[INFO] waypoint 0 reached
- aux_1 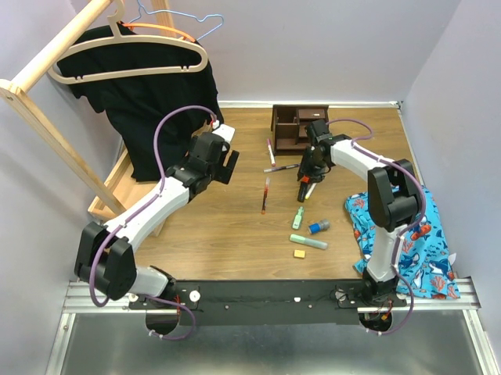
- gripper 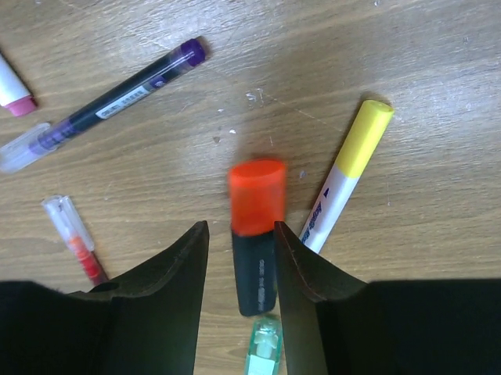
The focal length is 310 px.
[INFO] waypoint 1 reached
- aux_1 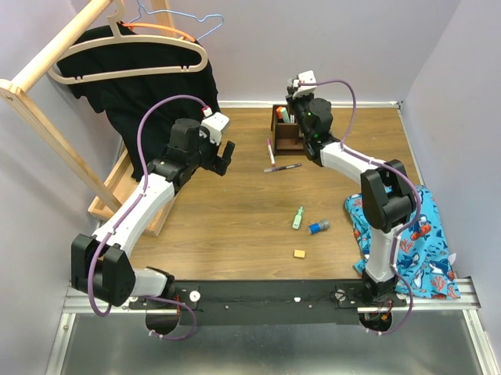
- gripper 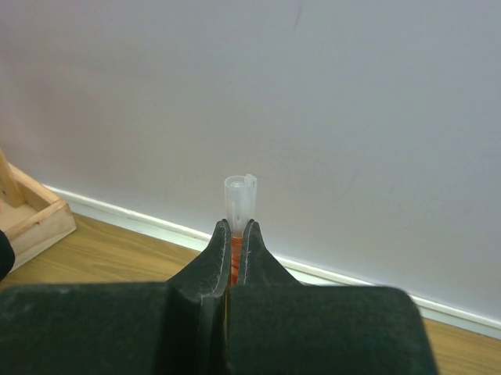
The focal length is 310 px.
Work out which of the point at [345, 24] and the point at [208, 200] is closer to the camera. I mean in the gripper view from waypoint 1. The point at [345, 24], by the look of it.
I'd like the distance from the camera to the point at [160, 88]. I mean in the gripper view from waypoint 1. Looks like 36.3 cm.
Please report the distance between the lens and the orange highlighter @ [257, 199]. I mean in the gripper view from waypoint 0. 13.8 cm from the camera.
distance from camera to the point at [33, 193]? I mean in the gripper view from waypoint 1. Roughly 43.2 cm from the viewpoint.
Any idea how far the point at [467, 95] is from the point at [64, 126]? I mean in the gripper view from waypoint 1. Estimated: 49.8 cm.
